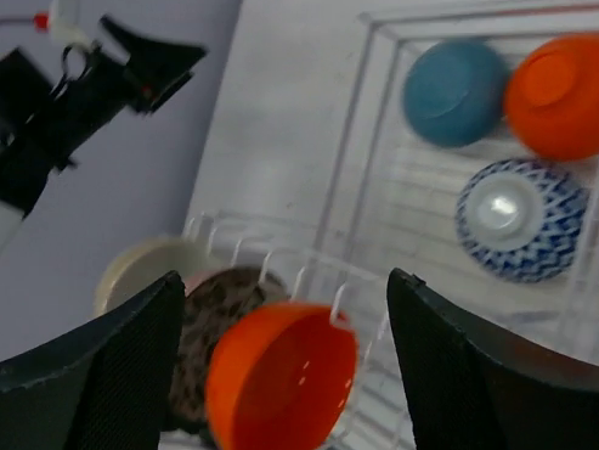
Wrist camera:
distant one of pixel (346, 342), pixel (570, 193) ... pixel (570, 193)
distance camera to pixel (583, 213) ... 393 mm
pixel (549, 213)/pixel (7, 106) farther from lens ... pixel (7, 106)
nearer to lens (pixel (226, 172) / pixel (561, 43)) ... pixel (561, 43)
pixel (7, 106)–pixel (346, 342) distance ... 419 mm
